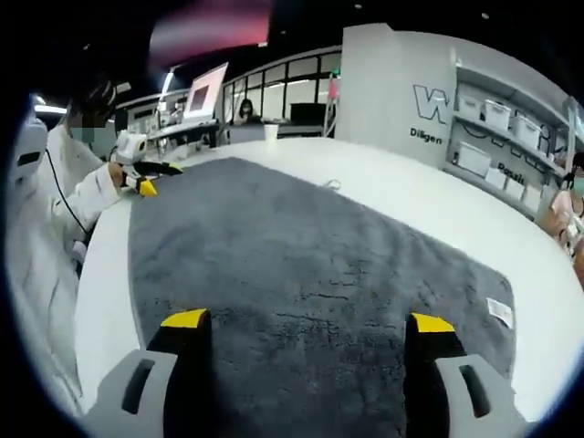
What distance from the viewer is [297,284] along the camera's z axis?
16.3 centimetres

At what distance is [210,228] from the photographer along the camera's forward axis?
0.740ft

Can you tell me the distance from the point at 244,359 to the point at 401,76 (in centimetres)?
300.8

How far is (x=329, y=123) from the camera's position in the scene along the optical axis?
257.0 centimetres

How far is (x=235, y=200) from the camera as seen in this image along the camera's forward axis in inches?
11.67

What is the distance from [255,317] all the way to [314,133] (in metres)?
3.006

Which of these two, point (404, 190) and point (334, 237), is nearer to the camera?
point (334, 237)

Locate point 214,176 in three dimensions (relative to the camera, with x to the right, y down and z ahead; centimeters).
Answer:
(-19.7, -11.4, 39.3)

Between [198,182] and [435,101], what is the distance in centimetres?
272.7

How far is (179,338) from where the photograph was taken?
0.230 feet

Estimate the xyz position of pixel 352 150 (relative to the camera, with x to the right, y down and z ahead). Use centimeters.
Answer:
(22.9, -35.1, 81.1)

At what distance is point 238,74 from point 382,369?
280.12 inches

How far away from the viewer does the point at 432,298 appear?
5.69 inches

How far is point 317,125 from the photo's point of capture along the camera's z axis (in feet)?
8.744

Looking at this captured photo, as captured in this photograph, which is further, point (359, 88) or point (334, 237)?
point (359, 88)

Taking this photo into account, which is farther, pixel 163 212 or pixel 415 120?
pixel 415 120

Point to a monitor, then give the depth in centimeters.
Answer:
(205, 91), 58.0 centimeters

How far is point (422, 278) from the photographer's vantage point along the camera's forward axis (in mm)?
168
